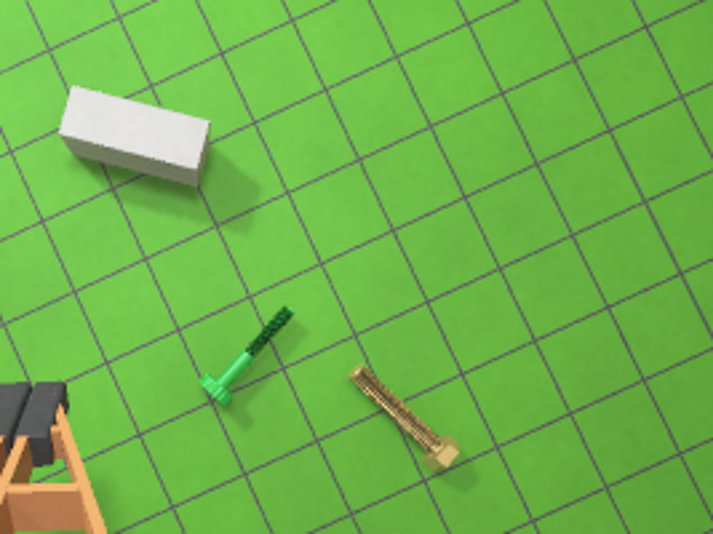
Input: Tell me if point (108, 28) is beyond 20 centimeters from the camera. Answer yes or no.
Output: yes
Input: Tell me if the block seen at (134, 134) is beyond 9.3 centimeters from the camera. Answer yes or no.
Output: yes
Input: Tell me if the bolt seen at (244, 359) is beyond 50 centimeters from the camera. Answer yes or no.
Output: no
